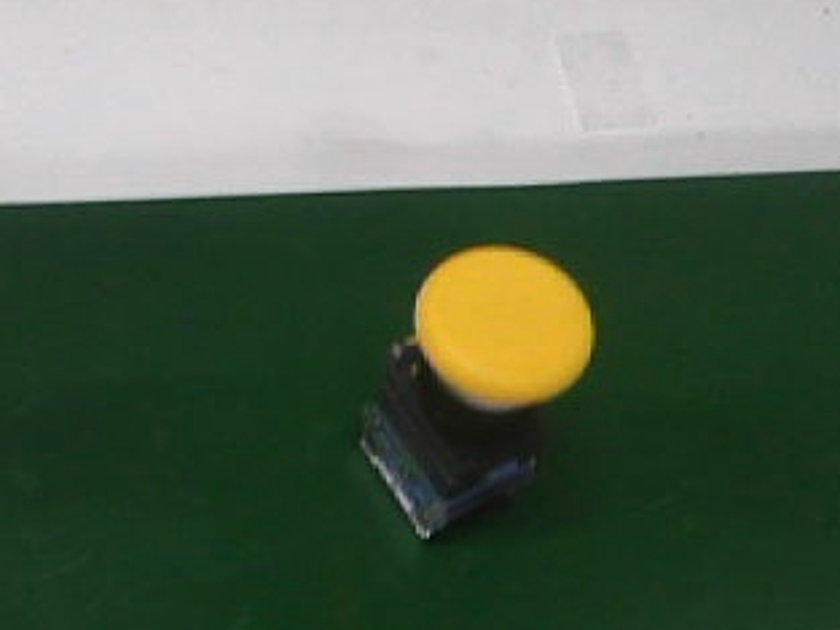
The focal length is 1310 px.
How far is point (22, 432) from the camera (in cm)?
33.0
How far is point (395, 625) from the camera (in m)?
0.319
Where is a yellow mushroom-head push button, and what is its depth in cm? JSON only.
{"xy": [503, 339], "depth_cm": 26.4}
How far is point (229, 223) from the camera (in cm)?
36.5
